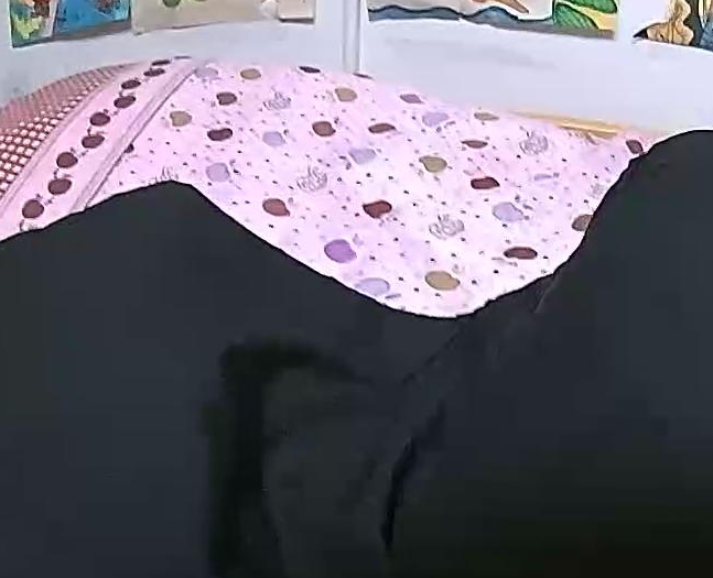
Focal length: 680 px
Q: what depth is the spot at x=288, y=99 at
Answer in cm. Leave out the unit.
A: 54.3
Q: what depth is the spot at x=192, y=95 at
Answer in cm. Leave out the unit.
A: 54.1
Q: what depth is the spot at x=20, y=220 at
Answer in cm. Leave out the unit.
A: 43.2
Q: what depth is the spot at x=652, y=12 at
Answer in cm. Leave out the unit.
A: 60.1
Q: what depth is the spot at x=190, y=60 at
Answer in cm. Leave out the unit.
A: 58.3
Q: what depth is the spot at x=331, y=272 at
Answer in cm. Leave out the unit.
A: 39.2
